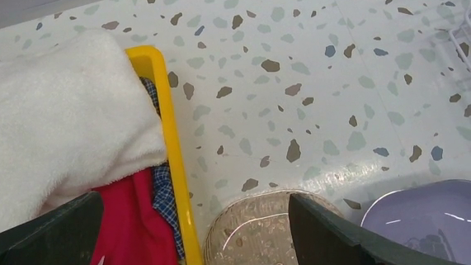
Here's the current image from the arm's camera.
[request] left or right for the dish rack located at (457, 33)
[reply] right
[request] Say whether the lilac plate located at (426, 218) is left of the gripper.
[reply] nope
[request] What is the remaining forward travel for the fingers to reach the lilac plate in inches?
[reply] 2.9 inches
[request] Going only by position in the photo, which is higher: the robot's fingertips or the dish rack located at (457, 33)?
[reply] the dish rack located at (457, 33)
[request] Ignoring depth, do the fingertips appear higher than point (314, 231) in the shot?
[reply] yep
